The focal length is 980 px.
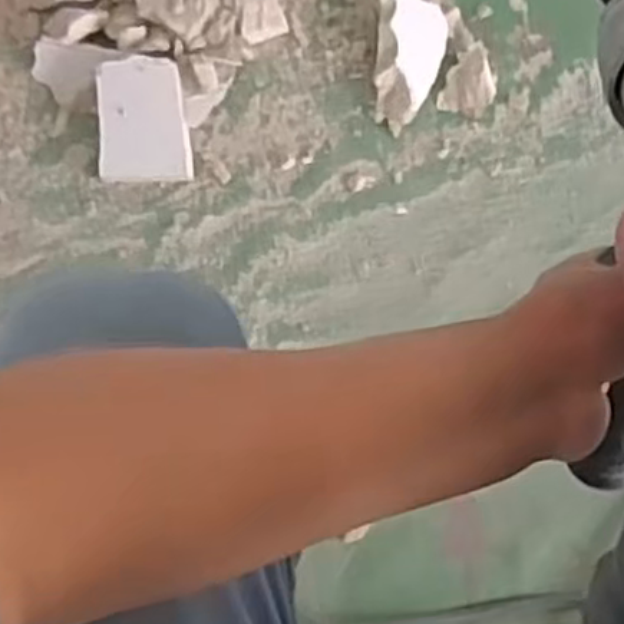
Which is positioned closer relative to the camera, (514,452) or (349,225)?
(514,452)

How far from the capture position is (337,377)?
0.330m

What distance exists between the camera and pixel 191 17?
2.444ft

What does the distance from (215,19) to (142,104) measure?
0.085 metres

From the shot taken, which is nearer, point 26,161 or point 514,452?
point 514,452

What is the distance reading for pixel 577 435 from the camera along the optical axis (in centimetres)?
38.2

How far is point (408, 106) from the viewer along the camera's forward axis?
2.501 feet

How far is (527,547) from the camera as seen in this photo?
74.0cm

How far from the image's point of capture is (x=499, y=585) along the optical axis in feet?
2.383

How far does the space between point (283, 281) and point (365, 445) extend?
42.0 centimetres

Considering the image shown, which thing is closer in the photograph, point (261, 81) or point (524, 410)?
point (524, 410)

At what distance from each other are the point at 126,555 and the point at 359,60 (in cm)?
56.3

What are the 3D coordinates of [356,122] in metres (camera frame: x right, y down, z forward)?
(0.035, -0.146, 0.770)

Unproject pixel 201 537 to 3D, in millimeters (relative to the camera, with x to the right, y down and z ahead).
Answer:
(-34, 70, 306)

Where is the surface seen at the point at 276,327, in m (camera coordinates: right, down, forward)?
(-0.027, 0.012, 0.747)

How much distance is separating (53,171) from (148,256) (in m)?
0.094

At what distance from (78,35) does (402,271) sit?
11.55 inches

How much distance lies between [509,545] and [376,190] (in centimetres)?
29.2

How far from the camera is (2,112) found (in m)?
0.751

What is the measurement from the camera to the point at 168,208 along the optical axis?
2.462 ft

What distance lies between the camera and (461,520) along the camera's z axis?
0.728 m
